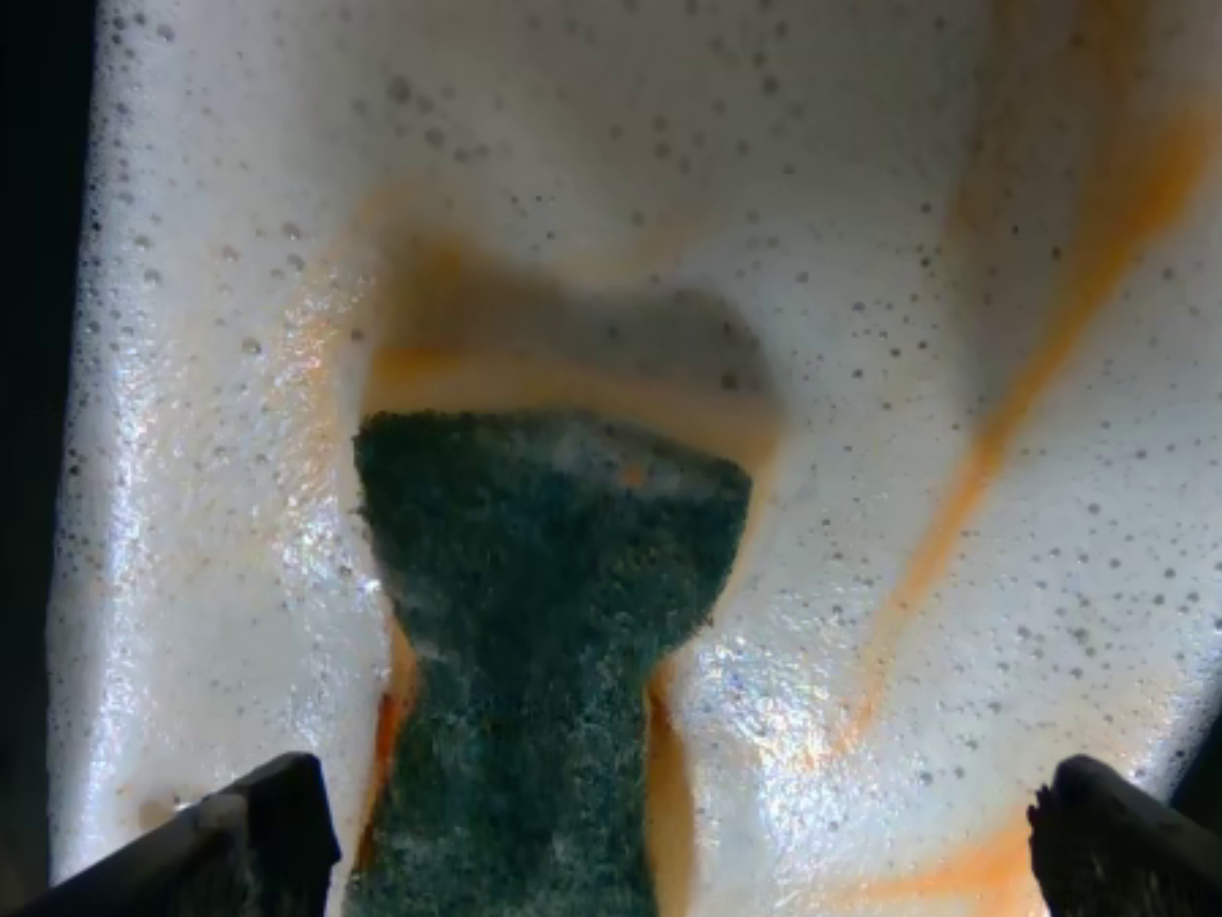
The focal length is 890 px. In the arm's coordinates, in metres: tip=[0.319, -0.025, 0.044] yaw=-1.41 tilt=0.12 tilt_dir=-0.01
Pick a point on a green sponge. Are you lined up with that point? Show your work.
Green sponge: pixel (553, 518)
Where the gripper would land: (674, 687)
Error right in the image ≈ -0.014 m
Error up in the image ≈ 0.024 m
Image right, in the arm's axes = (cos(yaw), sin(yaw)) = (cos(-1.41), sin(-1.41)) = (0.160, -0.987)
Image up, in the arm's axes = (-sin(yaw), cos(yaw)) = (0.987, 0.160)
Move = error right · image right + error up · image up = -0.014 · (0.160, -0.987) + 0.024 · (0.987, 0.160) = (0.021, 0.018) m
New position = tip + move = (0.319, -0.025) + (0.021, 0.018) = (0.340, -0.007) m
Distance to move = √(0.021² + 0.018²) = 0.028 m
Lined up (within 0.02 m)? 0.028 ≥ 0.02, so no
